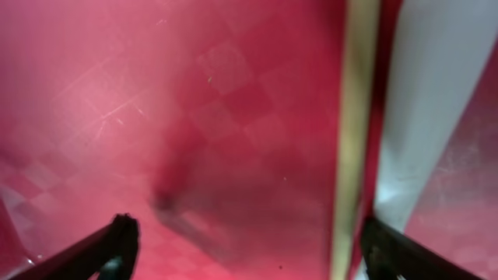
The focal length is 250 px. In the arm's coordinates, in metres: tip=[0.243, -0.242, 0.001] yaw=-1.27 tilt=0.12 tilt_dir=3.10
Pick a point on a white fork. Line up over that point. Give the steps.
White fork: pixel (424, 116)
Going straight down, the gripper lands at: (248, 209)
Offset right in the image ≈ 0.053 m
Offset up in the image ≈ 0.045 m
Image right, in the arm's axes = (cos(yaw), sin(yaw)) = (cos(-1.27), sin(-1.27)) = (0.296, -0.955)
Image up, in the arm's axes = (-sin(yaw), cos(yaw)) = (0.955, 0.296)
Move = offset right × image right + offset up × image up = 0.053 × (0.296, -0.955) + 0.045 × (0.955, 0.296) = (0.059, -0.037) m
New position = tip + move = (0.243, -0.242) + (0.059, -0.037) = (0.302, -0.279) m
Length of the move = √(0.059² + (-0.037)²) = 0.070 m
Lined up before moving (within 0.02 m)? 0.070 ≥ 0.02, so no
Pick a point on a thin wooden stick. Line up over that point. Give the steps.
Thin wooden stick: pixel (354, 140)
Going straight down, the gripper lands at: (248, 209)
Offset right in the image ≈ 0.032 m
Offset up in the image ≈ 0.037 m
Image right, in the arm's axes = (cos(yaw), sin(yaw)) = (cos(-1.27), sin(-1.27)) = (0.296, -0.955)
Image up, in the arm's axes = (-sin(yaw), cos(yaw)) = (0.955, 0.296)
Move = offset right × image right + offset up × image up = 0.032 × (0.296, -0.955) + 0.037 × (0.955, 0.296) = (0.045, -0.020) m
New position = tip + move = (0.243, -0.242) + (0.045, -0.020) = (0.288, -0.262) m
Length of the move = √(0.045² + (-0.020)²) = 0.049 m
Lined up before moving (within 0.02 m)? 0.049 ≥ 0.02, so no
